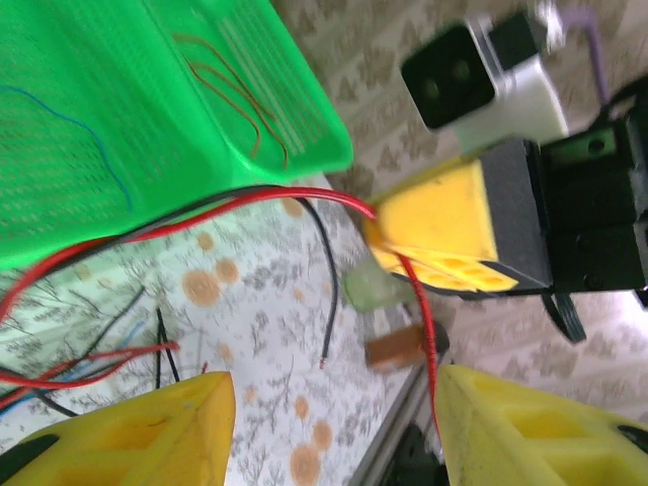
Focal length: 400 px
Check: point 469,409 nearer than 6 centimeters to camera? No
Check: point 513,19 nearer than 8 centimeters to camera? No
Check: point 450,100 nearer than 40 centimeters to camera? Yes
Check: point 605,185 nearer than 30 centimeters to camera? Yes
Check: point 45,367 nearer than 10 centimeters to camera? No
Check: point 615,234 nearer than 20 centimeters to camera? Yes
